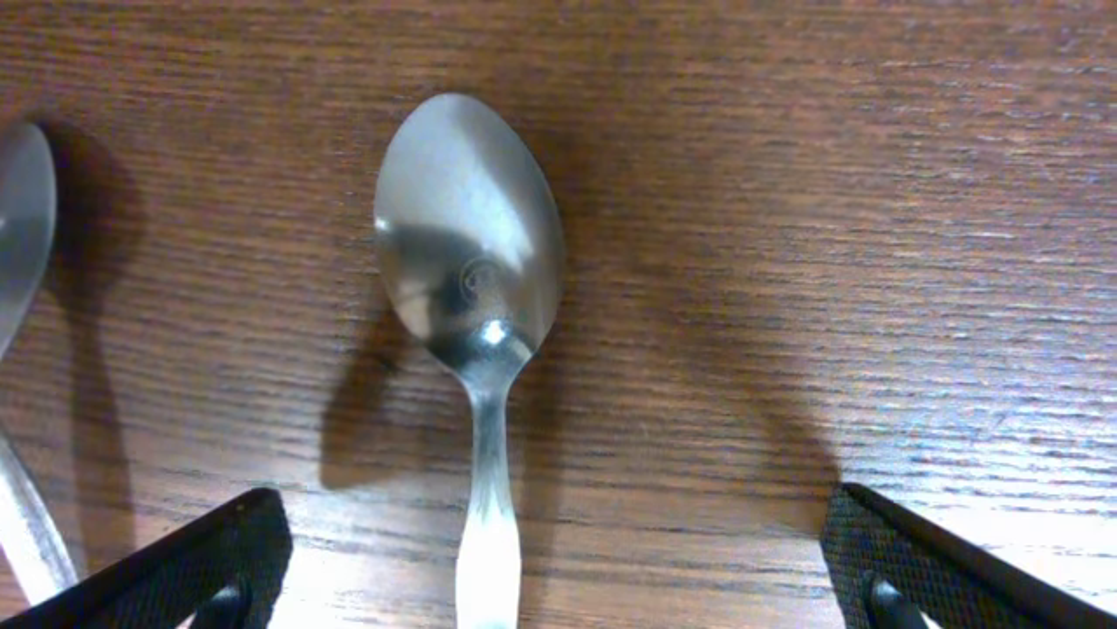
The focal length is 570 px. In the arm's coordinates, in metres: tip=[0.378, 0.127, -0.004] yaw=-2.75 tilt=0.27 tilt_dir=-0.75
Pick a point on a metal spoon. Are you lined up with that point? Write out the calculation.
Metal spoon: pixel (41, 561)
Spot straight below the gripper: (559, 495)
Gap right in the picture ~ -0.095 m
Gap up in the picture ~ -0.015 m
Picture right, in the arm's axes = (cos(yaw), sin(yaw)) = (cos(-2.75), sin(-2.75)) = (-0.924, -0.382)
Picture up, in the arm's axes = (-sin(yaw), cos(yaw)) = (0.382, -0.924)
Move = gap right * picture right + gap up * picture up = -0.095 * (-0.924, -0.382) + (-0.015) * (0.382, -0.924) = (0.082, 0.050) m
Goal = tip + move = (0.378, 0.127) + (0.082, 0.050) = (0.460, 0.177) m
Distance to move = sqrt(0.082**2 + 0.050**2) = 0.096 m
Lined up (within 0.02 m)? 0.096 >= 0.02, so no
